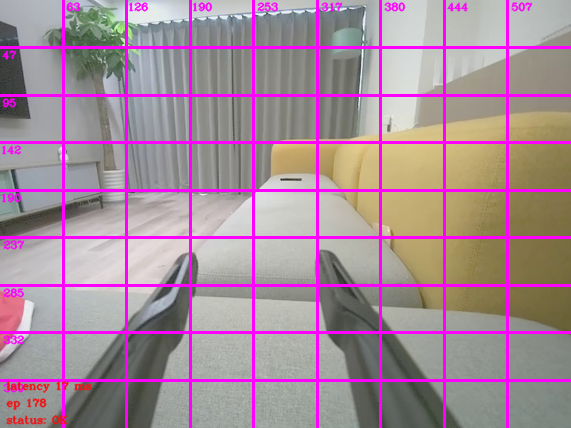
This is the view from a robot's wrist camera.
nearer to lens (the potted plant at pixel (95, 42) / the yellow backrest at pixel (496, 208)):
The yellow backrest.
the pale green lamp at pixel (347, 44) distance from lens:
9 feet.
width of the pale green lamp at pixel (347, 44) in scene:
1 foot.
